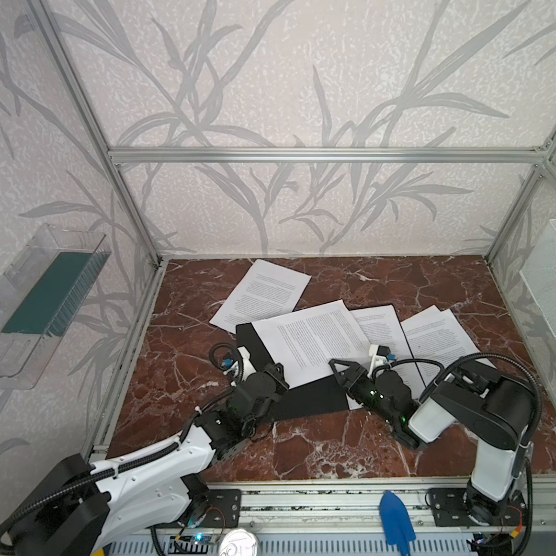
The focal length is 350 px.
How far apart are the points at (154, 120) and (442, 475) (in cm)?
111.5
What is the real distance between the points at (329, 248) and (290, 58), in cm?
60.7
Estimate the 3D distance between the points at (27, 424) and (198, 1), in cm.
93.5
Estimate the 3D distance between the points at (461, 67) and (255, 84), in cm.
48.7
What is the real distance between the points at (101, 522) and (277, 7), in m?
0.942
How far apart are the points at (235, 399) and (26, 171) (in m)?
0.625
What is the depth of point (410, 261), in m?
1.247
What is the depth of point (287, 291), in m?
1.144
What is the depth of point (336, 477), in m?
0.802
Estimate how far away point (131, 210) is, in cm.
107.5
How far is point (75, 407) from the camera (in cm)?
86.4
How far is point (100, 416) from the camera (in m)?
0.933
